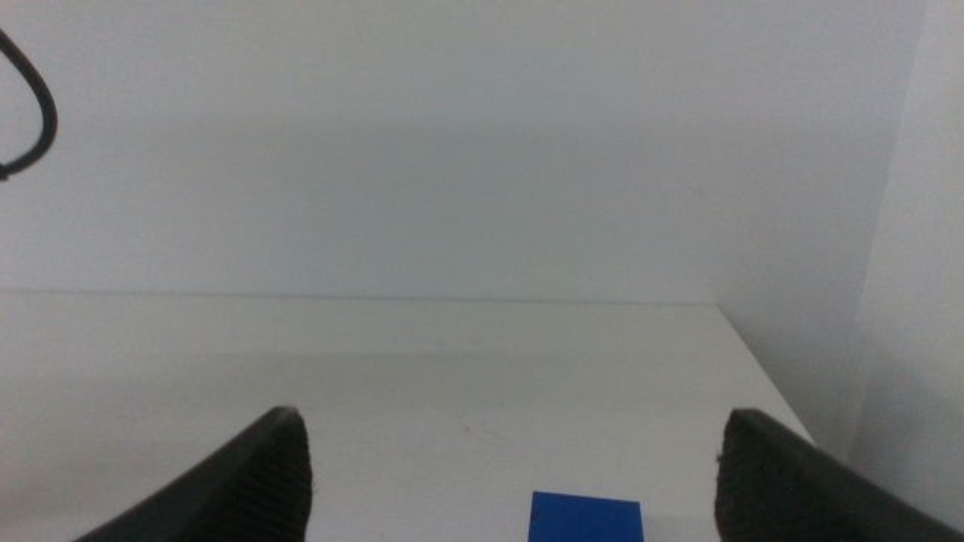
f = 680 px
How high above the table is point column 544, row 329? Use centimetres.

0.0

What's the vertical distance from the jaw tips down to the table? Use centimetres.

19.0

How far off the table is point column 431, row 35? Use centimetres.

24.5

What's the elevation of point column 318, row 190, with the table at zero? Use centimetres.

10.9

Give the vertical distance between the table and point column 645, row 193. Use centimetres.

10.8

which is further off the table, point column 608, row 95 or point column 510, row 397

point column 608, row 95

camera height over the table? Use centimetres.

26.2

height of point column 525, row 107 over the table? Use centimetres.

18.6

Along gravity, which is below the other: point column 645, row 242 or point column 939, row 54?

point column 645, row 242

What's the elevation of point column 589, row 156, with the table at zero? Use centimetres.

14.3

